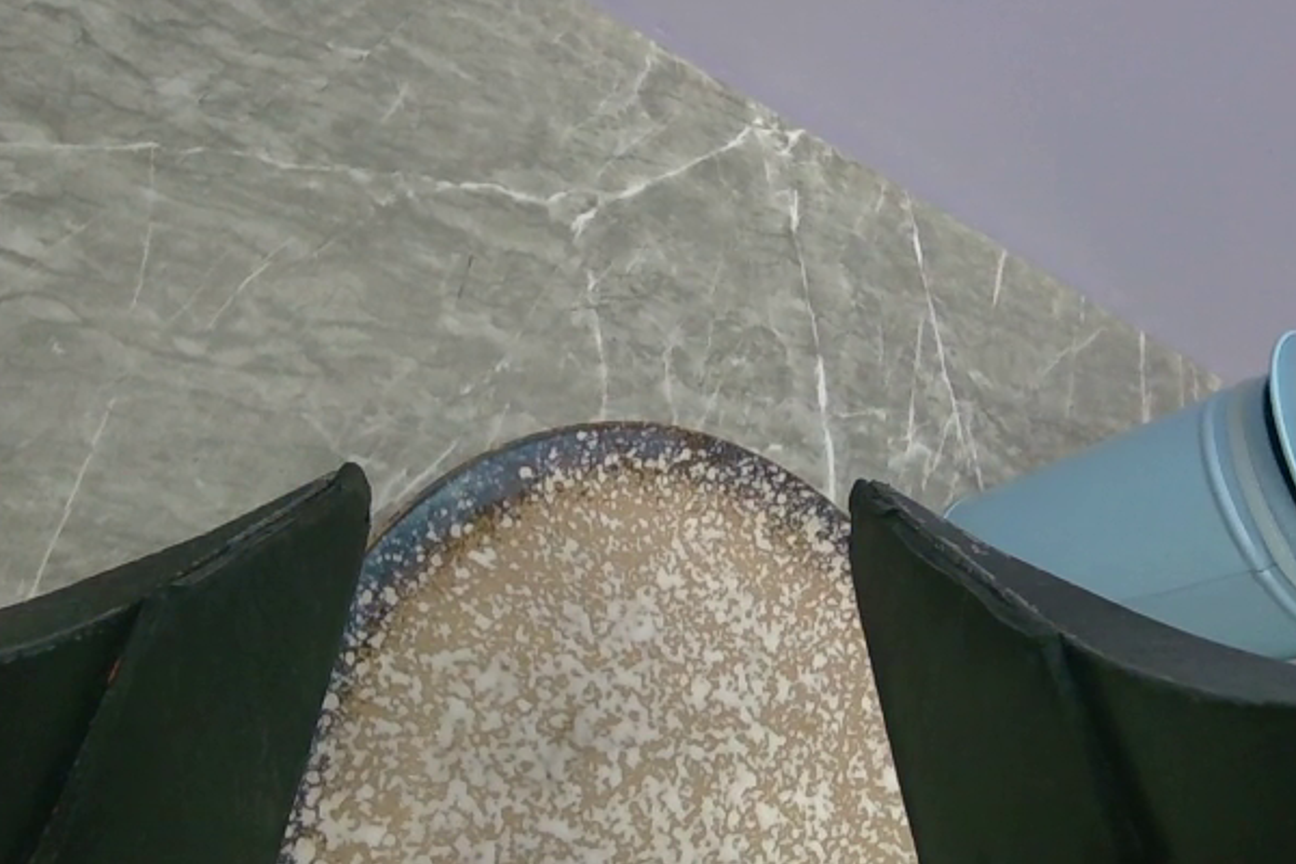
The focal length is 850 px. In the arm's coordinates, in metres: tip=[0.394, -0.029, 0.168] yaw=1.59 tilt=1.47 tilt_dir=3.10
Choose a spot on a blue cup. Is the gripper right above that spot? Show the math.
Blue cup: at (1191, 519)
Going straight down, the gripper lands at: (384, 670)
Offset right in the picture ≈ 0.256 m
Offset up in the picture ≈ 0.065 m
Picture right, in the arm's axes = (cos(yaw), sin(yaw)) = (cos(1.59), sin(1.59)) = (-0.019, 1.000)
Picture up, in the arm's axes = (-sin(yaw), cos(yaw)) = (-1.000, -0.019)
Move = offset right × picture right + offset up × picture up = 0.256 × (-0.019, 1.000) + 0.065 × (-1.000, -0.019) = (-0.070, 0.255) m
Target = tip + move = (0.394, -0.029) + (-0.070, 0.255) = (0.324, 0.226) m
Distance to move = √((-0.070)² + 0.255²) = 0.264 m
Lined up (within 0.02 m)? 0.264 ≥ 0.02, so no
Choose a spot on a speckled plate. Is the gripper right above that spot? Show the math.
Speckled plate: at (605, 638)
Going straight down, the gripper lands at: (384, 670)
Offset right in the picture ≈ 0.075 m
Offset up in the picture ≈ 0.023 m
Picture right, in the arm's axes = (cos(yaw), sin(yaw)) = (cos(1.59), sin(1.59)) = (-0.019, 1.000)
Picture up, in the arm's axes = (-sin(yaw), cos(yaw)) = (-1.000, -0.019)
Move = offset right × picture right + offset up × picture up = 0.075 × (-0.019, 1.000) + 0.023 × (-1.000, -0.019) = (-0.024, 0.075) m
Target = tip + move = (0.394, -0.029) + (-0.024, 0.075) = (0.370, 0.046) m
Distance to move = √((-0.024)² + 0.075²) = 0.079 m
Lined up (within 0.02 m)? 0.079 ≥ 0.02, so no
